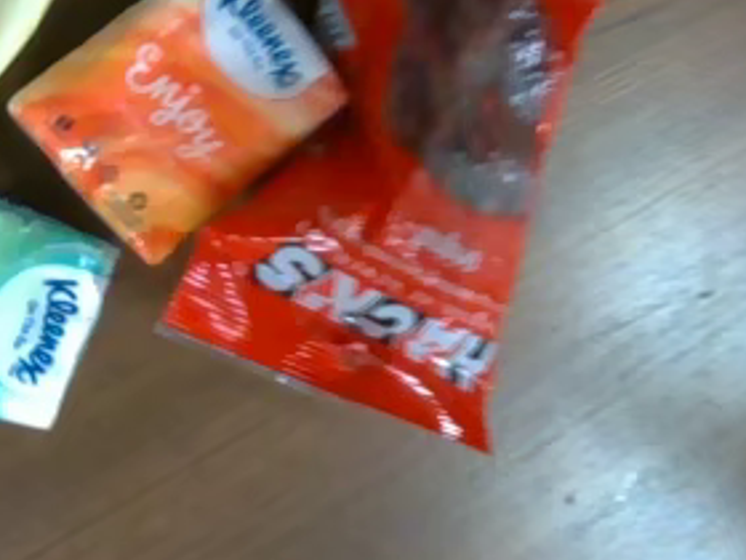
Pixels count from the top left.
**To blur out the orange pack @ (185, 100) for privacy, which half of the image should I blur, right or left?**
Left.

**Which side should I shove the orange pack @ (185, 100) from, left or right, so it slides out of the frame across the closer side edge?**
Right.

